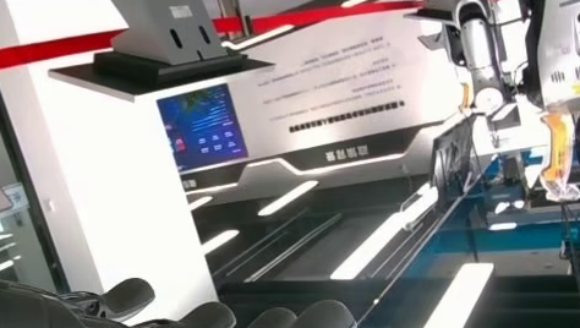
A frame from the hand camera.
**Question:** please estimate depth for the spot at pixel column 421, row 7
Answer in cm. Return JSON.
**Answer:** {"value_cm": 317.4}

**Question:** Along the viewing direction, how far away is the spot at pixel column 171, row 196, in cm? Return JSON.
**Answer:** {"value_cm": 373.2}

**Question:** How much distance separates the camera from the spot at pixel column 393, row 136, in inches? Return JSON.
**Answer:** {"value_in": 288.2}

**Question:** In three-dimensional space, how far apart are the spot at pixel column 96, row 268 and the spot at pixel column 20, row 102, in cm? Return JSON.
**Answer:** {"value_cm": 116.3}

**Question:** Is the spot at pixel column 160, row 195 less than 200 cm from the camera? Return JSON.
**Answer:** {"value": false}

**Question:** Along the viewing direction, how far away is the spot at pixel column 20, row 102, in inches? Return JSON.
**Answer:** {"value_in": 124.2}

